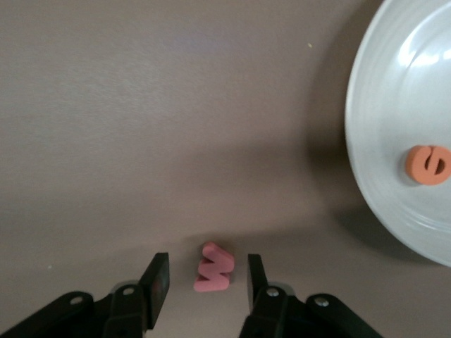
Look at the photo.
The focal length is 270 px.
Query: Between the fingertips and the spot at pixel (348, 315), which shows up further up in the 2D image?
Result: the fingertips
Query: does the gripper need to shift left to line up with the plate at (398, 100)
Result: no
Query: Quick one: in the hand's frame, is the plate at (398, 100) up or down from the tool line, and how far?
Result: up by 10.2 cm
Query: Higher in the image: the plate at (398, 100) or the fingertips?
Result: the plate at (398, 100)
